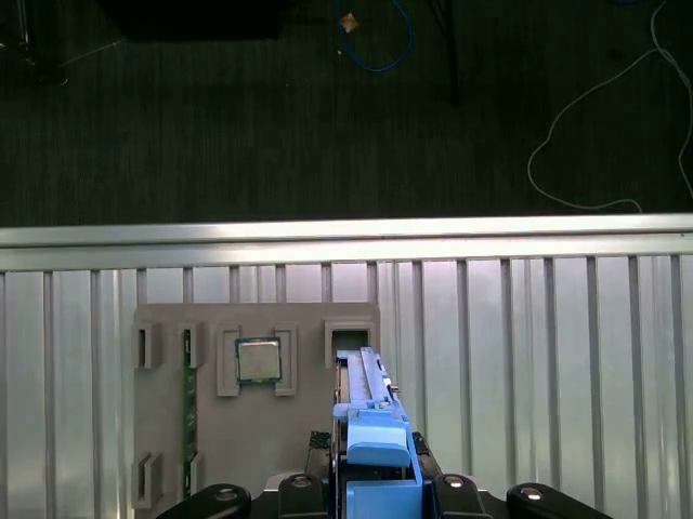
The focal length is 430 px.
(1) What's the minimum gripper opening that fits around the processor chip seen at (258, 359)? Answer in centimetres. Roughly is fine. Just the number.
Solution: 4
